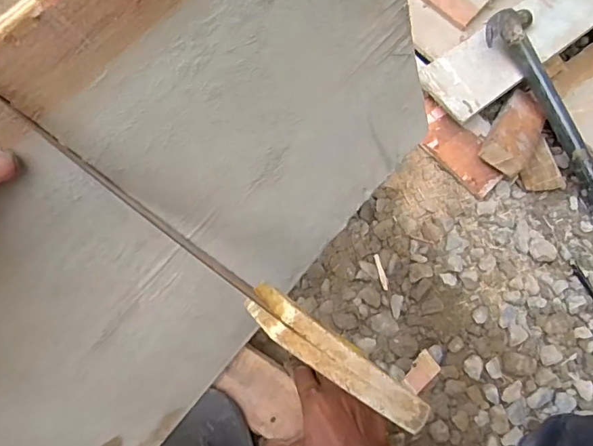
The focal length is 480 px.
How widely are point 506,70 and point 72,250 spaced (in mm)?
542

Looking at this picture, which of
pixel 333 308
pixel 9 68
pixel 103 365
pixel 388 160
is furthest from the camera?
pixel 333 308

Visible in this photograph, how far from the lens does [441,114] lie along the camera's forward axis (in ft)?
2.011

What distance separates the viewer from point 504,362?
53.1cm

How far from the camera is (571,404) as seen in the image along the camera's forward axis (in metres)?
0.518

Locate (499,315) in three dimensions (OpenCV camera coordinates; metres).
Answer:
(0.241, 0.109, 0.547)

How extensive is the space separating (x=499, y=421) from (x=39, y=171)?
50.2cm

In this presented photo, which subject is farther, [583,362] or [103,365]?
[583,362]

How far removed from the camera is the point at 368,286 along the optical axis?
564mm

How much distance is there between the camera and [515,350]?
535 millimetres

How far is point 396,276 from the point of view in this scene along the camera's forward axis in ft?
1.868

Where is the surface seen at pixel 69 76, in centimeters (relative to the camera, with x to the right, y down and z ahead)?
(-10.6, -7.0, 23.7)

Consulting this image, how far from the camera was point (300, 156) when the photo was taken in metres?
0.389

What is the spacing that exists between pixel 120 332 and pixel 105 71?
0.189 meters

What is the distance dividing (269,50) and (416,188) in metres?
0.342

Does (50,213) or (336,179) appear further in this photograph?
(336,179)

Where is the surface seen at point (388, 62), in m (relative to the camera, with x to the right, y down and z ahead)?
(0.083, -0.143, 0.405)

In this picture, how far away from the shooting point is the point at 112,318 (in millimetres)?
346

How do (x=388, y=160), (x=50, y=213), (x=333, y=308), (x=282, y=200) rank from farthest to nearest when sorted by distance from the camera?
(x=333, y=308)
(x=388, y=160)
(x=282, y=200)
(x=50, y=213)

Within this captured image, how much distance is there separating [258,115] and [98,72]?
11.4cm

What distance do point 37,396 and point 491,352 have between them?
0.437 meters

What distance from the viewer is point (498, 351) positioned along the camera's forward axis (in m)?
0.535

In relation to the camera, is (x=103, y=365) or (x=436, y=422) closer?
(x=103, y=365)
